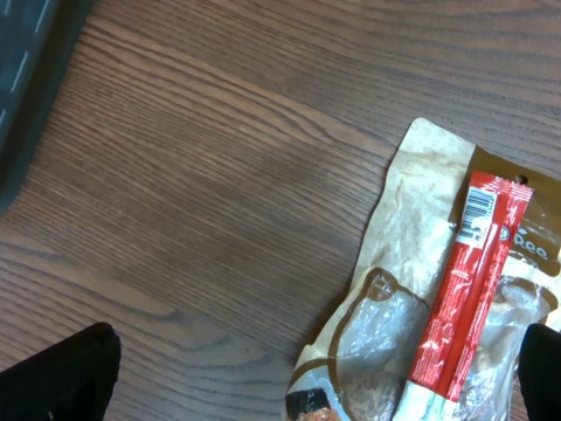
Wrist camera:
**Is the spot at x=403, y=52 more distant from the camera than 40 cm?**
no

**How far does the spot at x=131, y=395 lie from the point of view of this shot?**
27.6 cm

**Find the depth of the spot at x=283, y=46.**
26.1 cm

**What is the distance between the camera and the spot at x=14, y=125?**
25.7 cm

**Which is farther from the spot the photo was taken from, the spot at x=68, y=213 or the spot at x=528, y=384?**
the spot at x=68, y=213

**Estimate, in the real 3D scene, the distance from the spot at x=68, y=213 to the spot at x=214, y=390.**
16.2 cm

